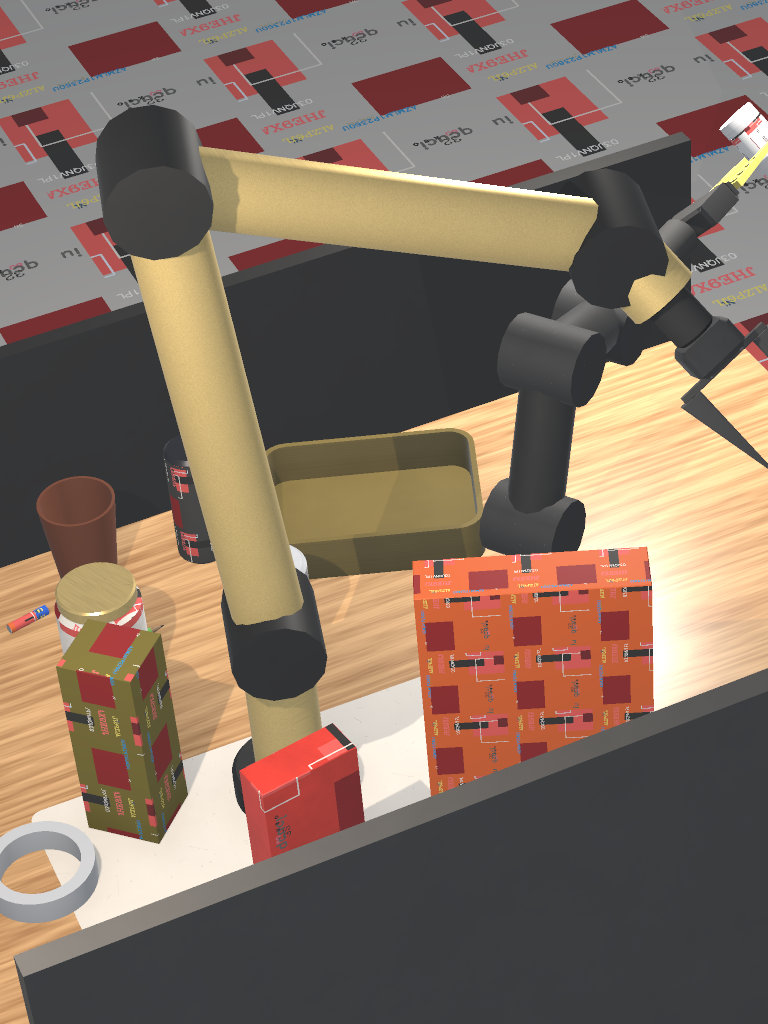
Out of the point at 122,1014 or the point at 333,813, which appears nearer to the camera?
the point at 122,1014

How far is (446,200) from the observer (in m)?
2.175

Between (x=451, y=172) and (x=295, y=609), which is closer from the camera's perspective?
(x=295, y=609)

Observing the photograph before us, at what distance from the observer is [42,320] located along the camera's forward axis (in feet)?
14.005

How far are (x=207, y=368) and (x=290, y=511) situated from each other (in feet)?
2.191

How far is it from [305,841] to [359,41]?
2.790 metres

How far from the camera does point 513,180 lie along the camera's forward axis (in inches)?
176.37

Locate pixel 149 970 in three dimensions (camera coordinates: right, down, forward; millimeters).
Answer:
(-153, 300, 1776)

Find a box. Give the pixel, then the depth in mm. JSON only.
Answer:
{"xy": [123, 730], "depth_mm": 2374}

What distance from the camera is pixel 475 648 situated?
7.467 feet

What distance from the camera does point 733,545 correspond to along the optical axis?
2.719m

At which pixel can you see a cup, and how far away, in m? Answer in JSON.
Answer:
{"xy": [79, 522], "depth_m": 2.731}

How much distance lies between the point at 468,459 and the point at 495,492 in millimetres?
233

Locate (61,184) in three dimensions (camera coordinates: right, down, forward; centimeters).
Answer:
(-54.2, -55.1, 457.2)

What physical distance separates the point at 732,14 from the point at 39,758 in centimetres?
271.7

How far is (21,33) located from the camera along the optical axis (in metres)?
4.981

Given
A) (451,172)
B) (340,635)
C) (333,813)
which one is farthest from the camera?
(451,172)

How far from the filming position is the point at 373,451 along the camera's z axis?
282.8cm

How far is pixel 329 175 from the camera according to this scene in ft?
6.968
